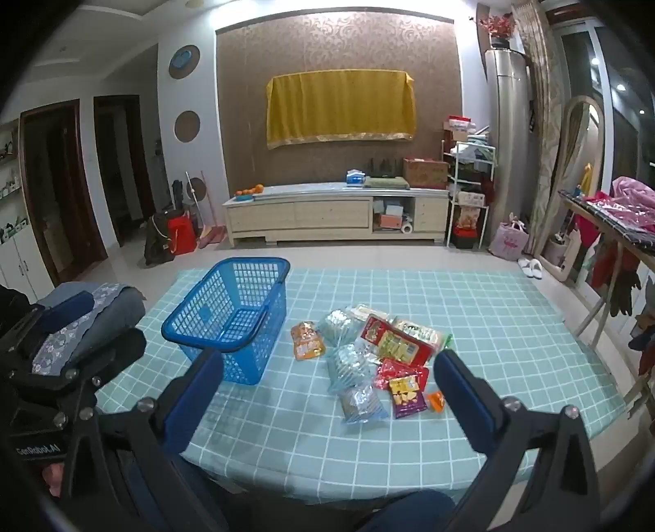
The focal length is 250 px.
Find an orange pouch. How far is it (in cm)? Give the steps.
Location: (307, 340)
Endpoints: (293, 343), (321, 336)
Apparent span = √((321 - 293)² + (343 - 336)²) = 29 px
Physical span ≈ 5.8 cm
Distance = focal length × physical span / apparent span = 250 × 5.8 / 29 = 50.0 cm
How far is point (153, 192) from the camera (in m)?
2.836
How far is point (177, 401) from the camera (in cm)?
6.6
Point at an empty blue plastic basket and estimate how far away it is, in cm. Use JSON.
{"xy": [246, 360], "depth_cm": 35.2}
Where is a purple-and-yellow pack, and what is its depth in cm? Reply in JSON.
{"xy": [407, 393], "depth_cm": 35.4}
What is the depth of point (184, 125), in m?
1.687
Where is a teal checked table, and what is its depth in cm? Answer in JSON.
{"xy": [491, 327], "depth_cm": 47.0}
